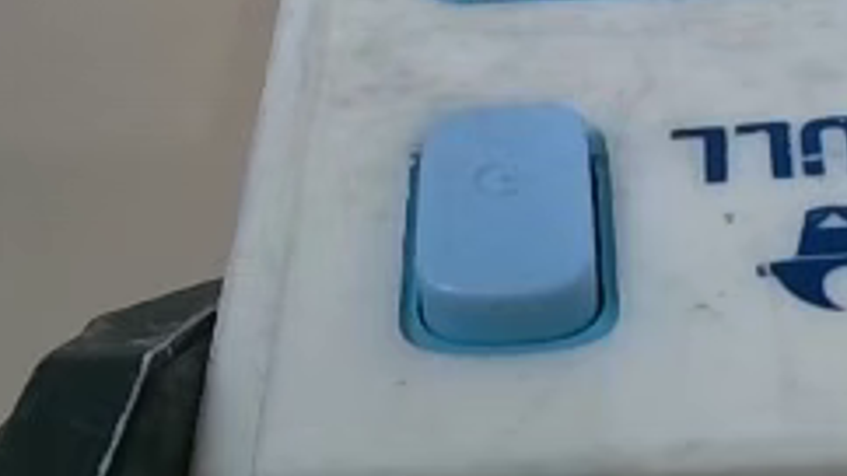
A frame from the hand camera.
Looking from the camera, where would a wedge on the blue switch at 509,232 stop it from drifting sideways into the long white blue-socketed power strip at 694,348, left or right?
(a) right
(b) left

a

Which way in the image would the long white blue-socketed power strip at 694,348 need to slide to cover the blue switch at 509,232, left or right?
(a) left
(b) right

a

